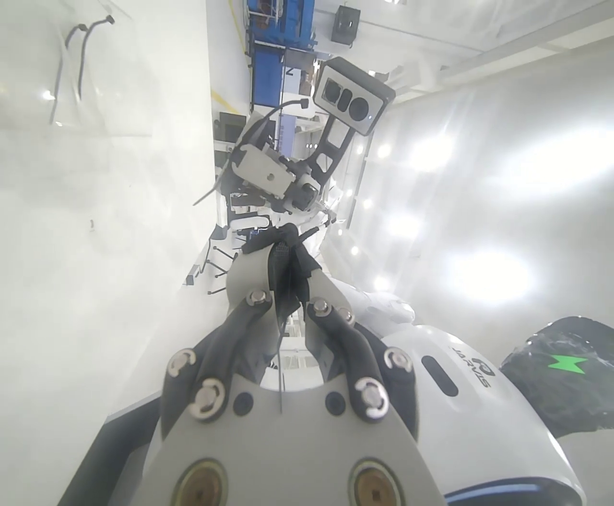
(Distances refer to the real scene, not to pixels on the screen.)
> Between the spot at (181, 247) and the spot at (489, 175), how far is it?
Approximately 4721 mm
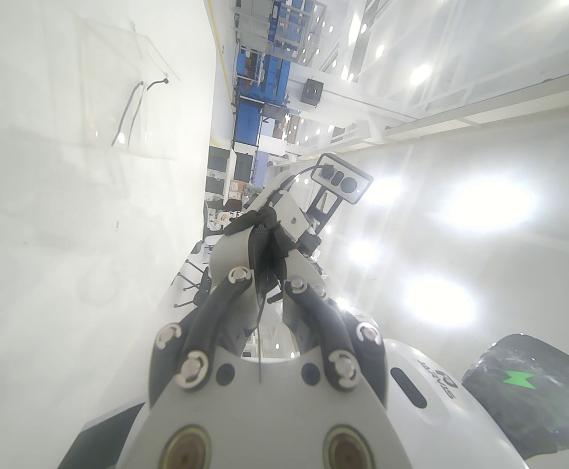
> Between the spot at (295, 123) and the spot at (439, 282), how far is it?
Approximately 5683 mm
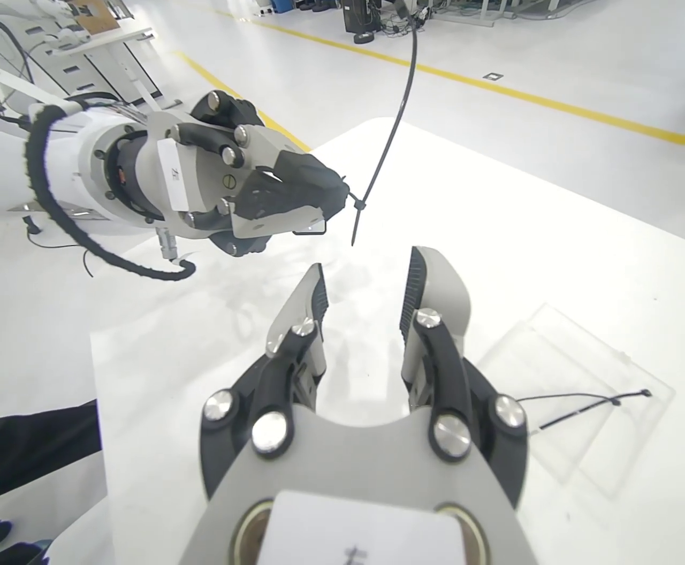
> Between the spot at (272, 486) and the desk at (481, 215), how far is it?
Approximately 364 mm
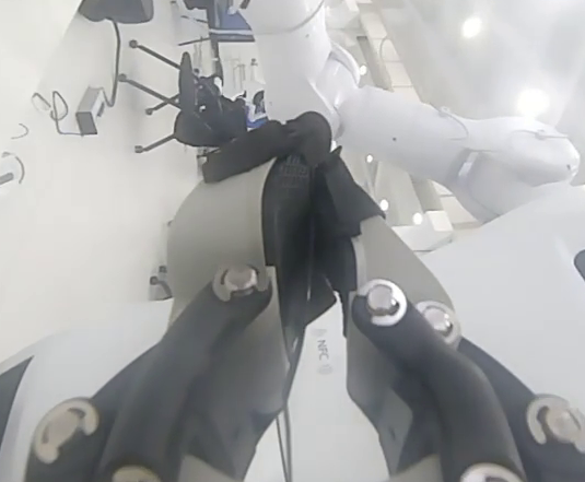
> Between the spot at (53, 310) and the spot at (47, 253), how far is it?
Approximately 244 mm
